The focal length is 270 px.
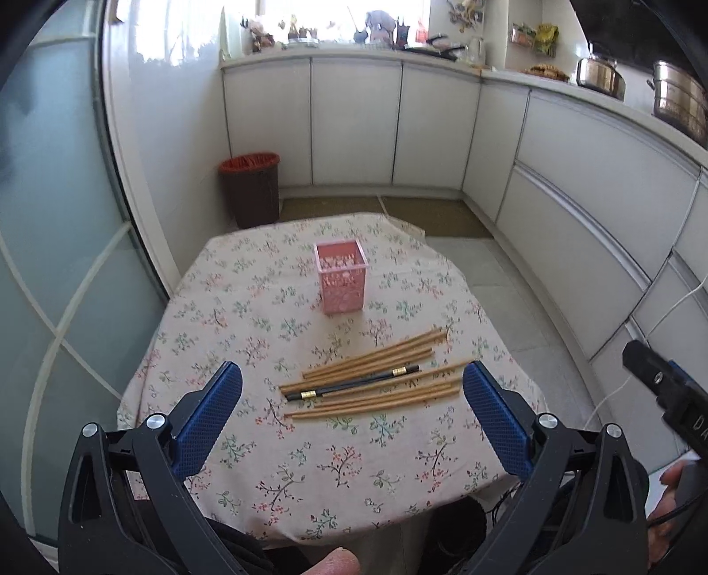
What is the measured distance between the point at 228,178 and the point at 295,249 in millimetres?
633

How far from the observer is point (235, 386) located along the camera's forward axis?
0.101m

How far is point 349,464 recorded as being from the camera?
29.0cm

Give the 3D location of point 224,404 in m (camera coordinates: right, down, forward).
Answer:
(-0.050, 0.044, 0.090)

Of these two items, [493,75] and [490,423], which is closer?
[490,423]

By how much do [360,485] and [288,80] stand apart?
53.10 inches

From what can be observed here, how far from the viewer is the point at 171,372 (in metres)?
0.359

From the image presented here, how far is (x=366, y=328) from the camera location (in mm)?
452

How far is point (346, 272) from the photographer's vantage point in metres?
0.412

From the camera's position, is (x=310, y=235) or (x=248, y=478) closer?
(x=248, y=478)

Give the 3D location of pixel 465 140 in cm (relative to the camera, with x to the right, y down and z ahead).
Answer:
(56.8, -76.3, 116.6)

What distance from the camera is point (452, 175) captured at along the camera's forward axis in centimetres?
131.3

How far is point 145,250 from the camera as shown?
0.406 m

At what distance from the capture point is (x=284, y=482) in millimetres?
266

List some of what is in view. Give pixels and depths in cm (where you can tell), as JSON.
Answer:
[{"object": "pink square perforated holder", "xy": [342, 277], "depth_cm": 41.6}, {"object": "red liner", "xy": [252, 161], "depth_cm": 109.6}, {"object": "glass door", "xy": [53, 266]}, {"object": "floral tablecloth", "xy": [275, 478], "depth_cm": 26.8}]

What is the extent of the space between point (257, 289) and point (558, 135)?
1004 mm

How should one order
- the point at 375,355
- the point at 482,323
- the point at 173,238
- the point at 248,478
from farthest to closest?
the point at 173,238 > the point at 482,323 > the point at 375,355 > the point at 248,478

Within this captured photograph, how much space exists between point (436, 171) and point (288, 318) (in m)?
1.205
